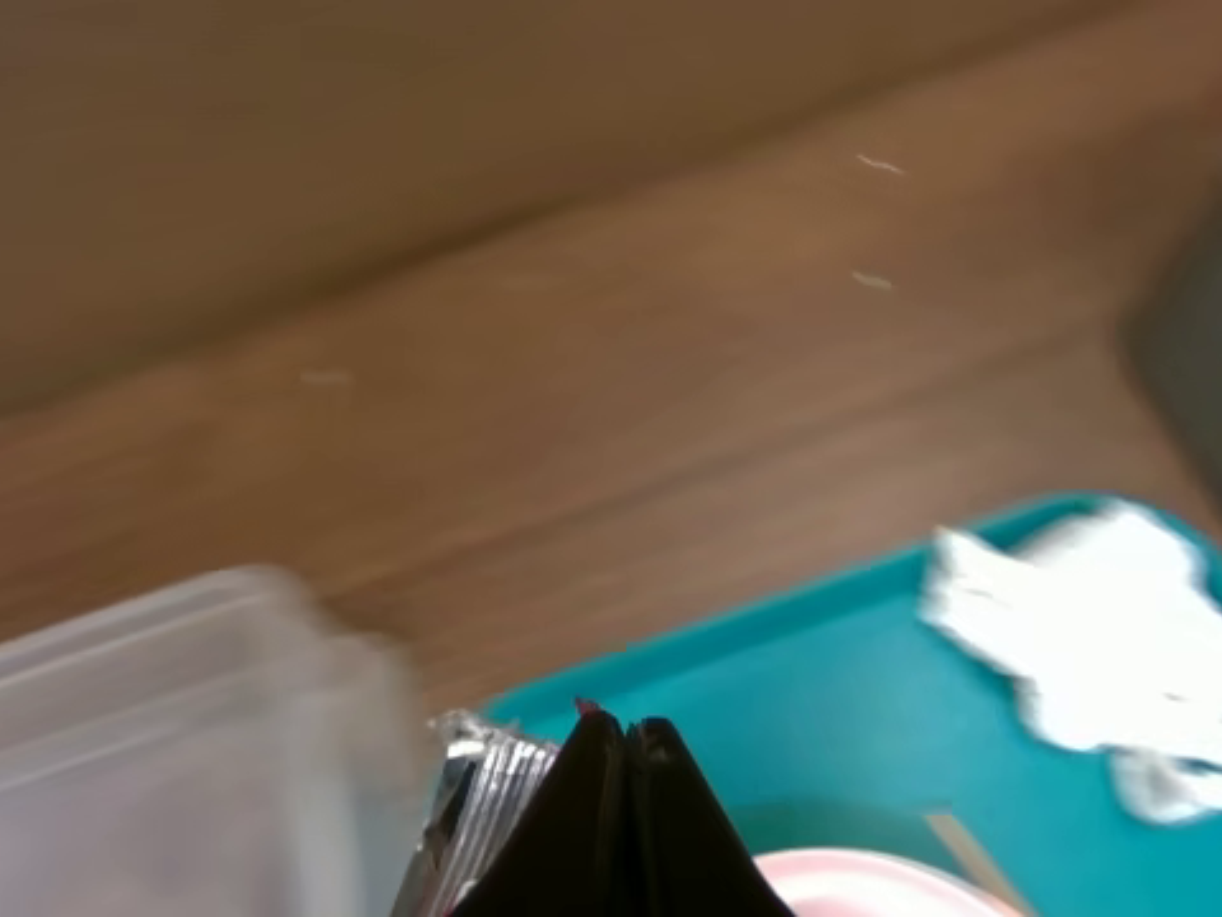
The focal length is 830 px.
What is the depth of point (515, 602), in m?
0.356
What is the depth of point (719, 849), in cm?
6.3
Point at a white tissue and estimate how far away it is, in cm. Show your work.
Location: (1149, 683)
Opposite edges: (1043, 738), (1200, 585)
Size in pixels = √((1200 - 1043)² + (738 - 585)²) = 219 px
True size ≈ 7.2 cm
Depth = focal length × true size / size in pixels = 830 × 7.2 / 219 = 27.3 cm
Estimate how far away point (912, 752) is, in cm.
29.9
